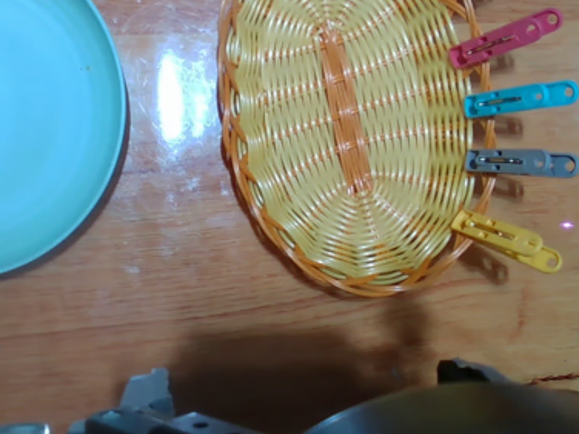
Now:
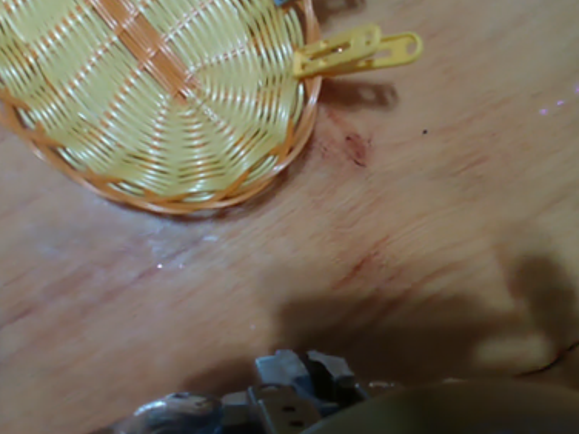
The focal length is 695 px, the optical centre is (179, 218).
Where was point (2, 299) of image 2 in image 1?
[136, 152]
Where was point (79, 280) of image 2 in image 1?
[200, 165]
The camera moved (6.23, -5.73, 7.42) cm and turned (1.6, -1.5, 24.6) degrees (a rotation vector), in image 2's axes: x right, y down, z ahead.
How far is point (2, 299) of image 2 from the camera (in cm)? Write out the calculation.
Match in image 1: (136, 152)
Lens distortion: small
Without the rotation = (136, 152) rotated by (-1.6, 1.5, -24.6) degrees = (134, 191)
Parallax in x = 134 - 2 = 132 px
Pixels from centre = 134 - 179 = -45 px
Depth = (focal length * move right - pixels from centre * move ahead) / parallax = (695 * 6.23 - (-45) * 7.42) / 132 = (4329.85 - (-333.9)) / 132 = 4663.75 / 132 = 35.3 cm
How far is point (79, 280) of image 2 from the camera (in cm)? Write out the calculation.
Match in image 1: (200, 165)
Lens distortion: small
Without the rotation = (200, 165) rotated by (-1.6, 1.5, -24.6) degrees = (198, 176)
Parallax in x = 198 - 79 = 119 px
Pixels from centre = 198 - 179 = 19 px
Depth = (focal length * move right - pixels from centre * move ahead) / parallax = (695 * 6.23 - 19 * 7.42) / 119 = (4329.85 - 140.98) / 119 = 4188.87 / 119 = 35.2 cm
